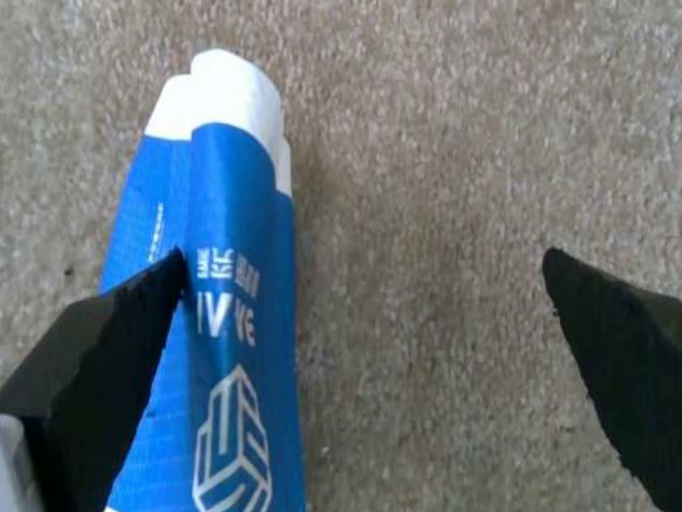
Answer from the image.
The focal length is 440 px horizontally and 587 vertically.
pixel x=563, y=458 distance to camera (cm): 14.3
viewer distance to pixel x=26, y=204 (cm): 14.9
range to pixel x=552, y=57 (cm): 16.0
depth reading for pixel x=372, y=41 (cm): 15.9
distance pixel x=26, y=204 to pixel x=401, y=52 (cm): 13.7
